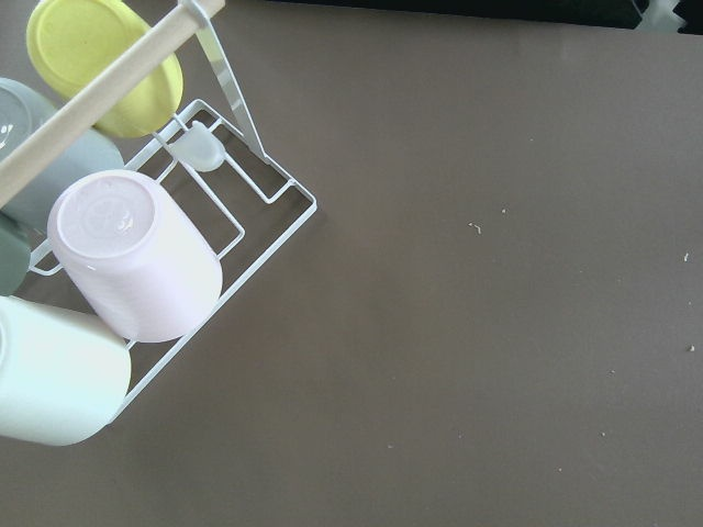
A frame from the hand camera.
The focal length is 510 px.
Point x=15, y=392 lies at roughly 22.2 cm from the camera.
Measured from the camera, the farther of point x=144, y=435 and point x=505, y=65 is point x=505, y=65.
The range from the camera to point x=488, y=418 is 37.1 cm.
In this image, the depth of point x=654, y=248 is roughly 40.0 cm.
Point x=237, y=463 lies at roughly 36.2 cm from the camera.
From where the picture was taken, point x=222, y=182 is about 40.5 cm away.
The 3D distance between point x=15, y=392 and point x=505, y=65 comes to 41.5 cm.
